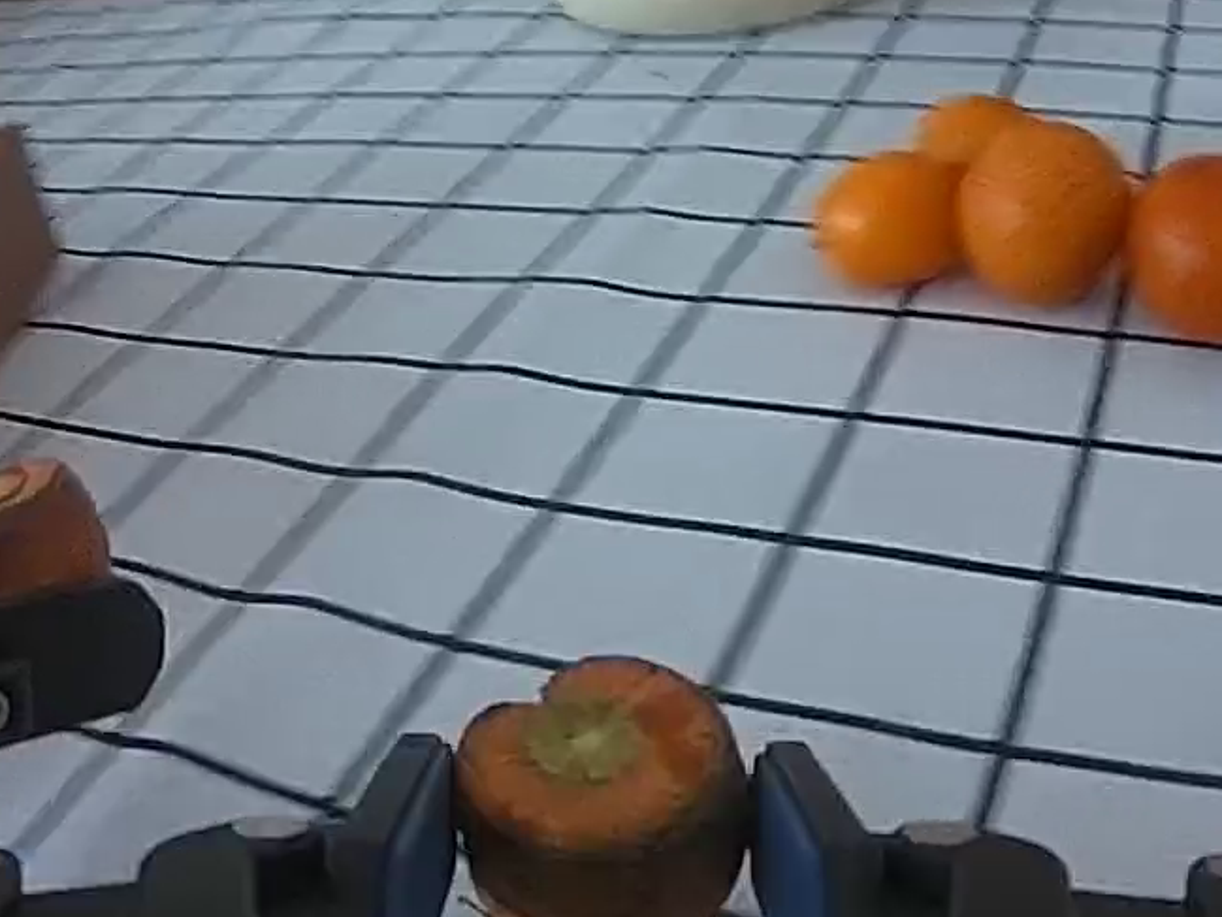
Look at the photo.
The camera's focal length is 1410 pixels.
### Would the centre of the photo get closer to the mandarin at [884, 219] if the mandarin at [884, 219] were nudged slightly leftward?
yes

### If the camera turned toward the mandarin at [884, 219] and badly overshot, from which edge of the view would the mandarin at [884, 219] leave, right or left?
left

